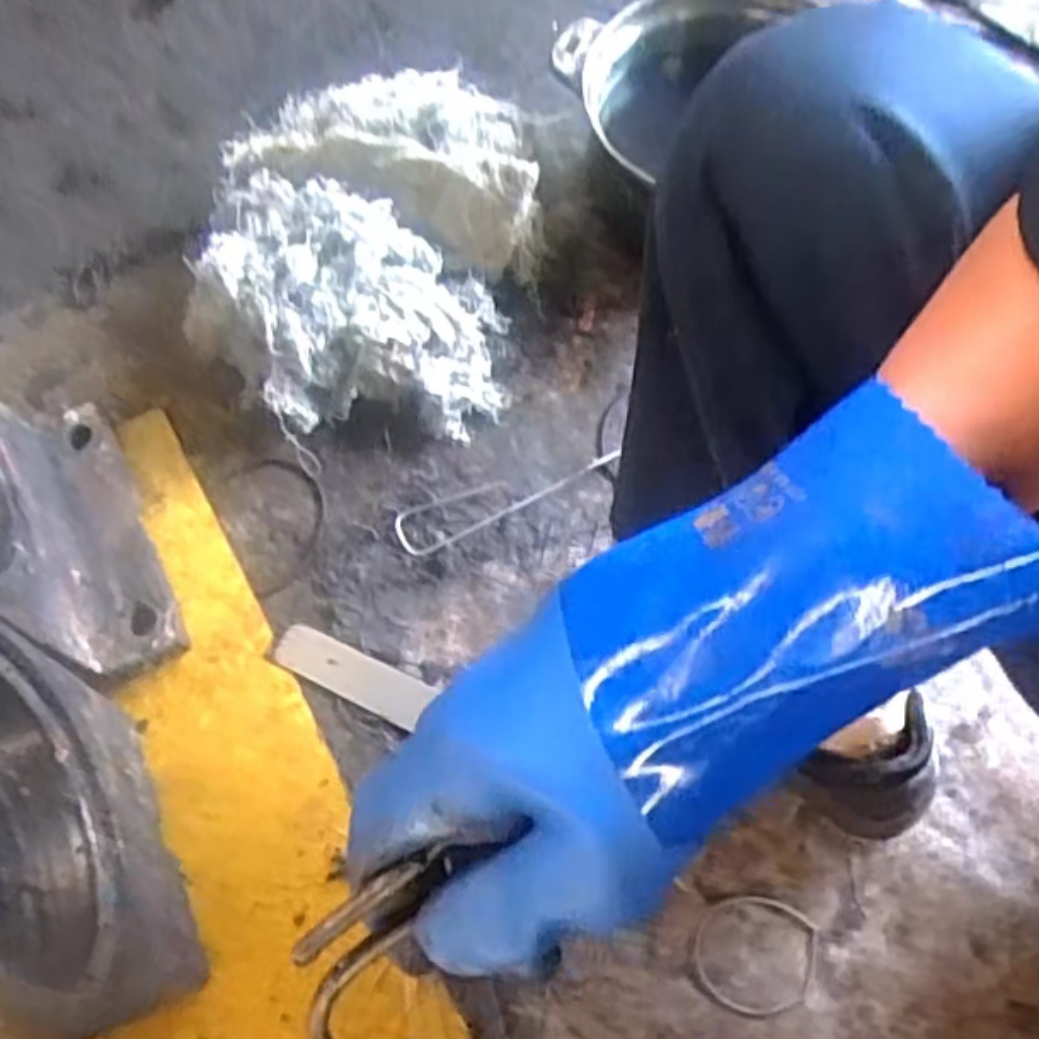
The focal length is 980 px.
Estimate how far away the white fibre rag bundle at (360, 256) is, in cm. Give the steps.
Edge pixels: (435, 70), (435, 436)
Actual span ≈ 30.4 cm
Span in the image = 436 − 70 = 366 px
Distance from the camera = focal length × actual span / span in the image = 980 × 30.4 / 366 = 81.4 cm
